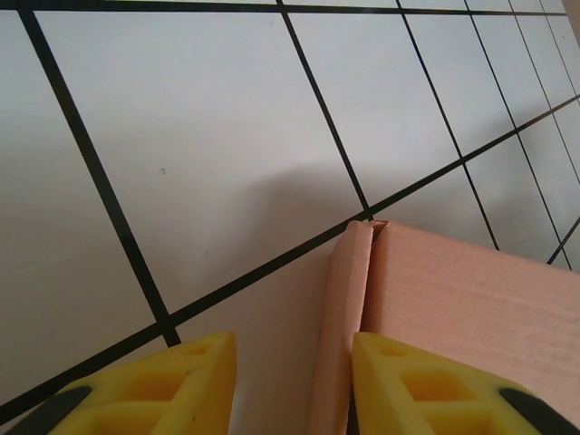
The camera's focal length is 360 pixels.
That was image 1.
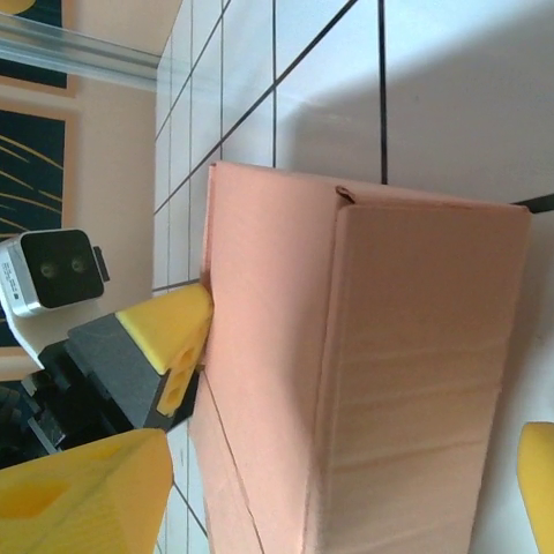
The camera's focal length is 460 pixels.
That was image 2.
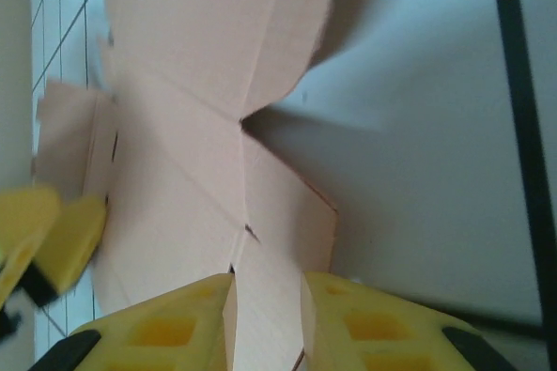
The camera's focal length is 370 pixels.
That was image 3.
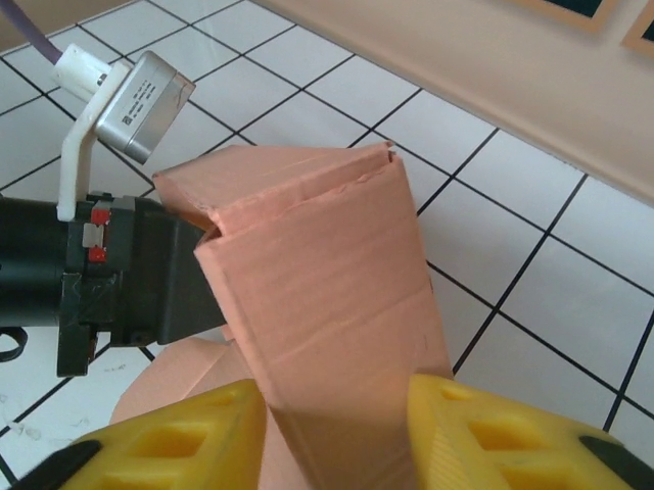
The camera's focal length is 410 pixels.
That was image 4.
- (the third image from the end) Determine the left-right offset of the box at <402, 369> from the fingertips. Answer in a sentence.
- The left/right displacement of the box at <402, 369> relative to the tool tip is 1.2 cm right.
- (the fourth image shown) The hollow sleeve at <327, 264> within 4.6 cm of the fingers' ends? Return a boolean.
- true
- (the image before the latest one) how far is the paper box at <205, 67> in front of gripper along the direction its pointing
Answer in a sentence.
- The approach-axis offset between the TCP and the paper box at <205, 67> is 8.8 cm.
